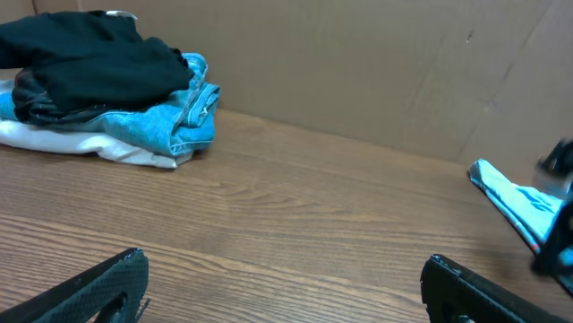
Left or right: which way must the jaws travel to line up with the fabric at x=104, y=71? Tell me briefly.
Left, judging by the image.
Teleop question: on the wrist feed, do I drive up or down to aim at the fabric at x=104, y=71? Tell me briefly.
Up in the wrist-cam view.
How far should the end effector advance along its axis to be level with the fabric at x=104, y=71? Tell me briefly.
Roughly 29.0 cm ahead of the tips.
